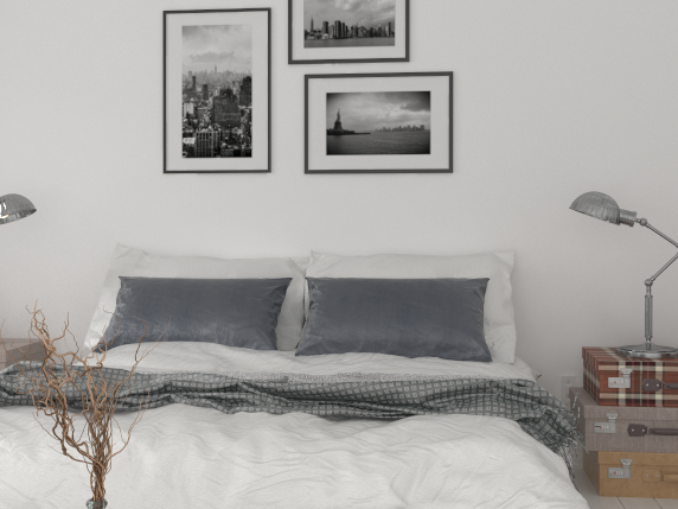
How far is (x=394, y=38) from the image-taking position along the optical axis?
509 centimetres

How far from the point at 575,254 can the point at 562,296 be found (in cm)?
21

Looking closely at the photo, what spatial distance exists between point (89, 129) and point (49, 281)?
0.80m

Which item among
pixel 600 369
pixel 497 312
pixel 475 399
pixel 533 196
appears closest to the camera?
pixel 475 399

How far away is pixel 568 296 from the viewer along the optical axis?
505 cm

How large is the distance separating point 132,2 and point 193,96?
571mm

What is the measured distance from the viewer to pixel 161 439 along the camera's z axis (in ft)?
9.78

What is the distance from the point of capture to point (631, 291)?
16.5 ft

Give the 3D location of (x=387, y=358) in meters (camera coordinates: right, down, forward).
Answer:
(0.20, 0.44, 4.42)

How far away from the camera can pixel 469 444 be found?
2894 millimetres

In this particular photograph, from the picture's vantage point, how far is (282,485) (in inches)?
111

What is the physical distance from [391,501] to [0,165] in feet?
11.0

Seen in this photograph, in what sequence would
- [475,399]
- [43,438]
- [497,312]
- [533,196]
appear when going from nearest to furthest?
[43,438], [475,399], [497,312], [533,196]

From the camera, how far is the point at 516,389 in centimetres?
321

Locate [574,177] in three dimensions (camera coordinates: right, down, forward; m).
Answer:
(1.11, -0.37, 5.03)

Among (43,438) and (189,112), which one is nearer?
(43,438)

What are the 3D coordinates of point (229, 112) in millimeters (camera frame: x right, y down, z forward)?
(-544, -705, 5178)

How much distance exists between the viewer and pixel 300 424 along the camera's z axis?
3128 mm

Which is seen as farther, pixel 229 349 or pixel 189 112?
pixel 189 112

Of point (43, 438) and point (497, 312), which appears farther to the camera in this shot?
point (497, 312)

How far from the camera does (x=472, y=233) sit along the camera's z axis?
5084mm

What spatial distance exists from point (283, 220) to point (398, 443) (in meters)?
2.38

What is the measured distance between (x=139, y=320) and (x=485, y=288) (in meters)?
1.53
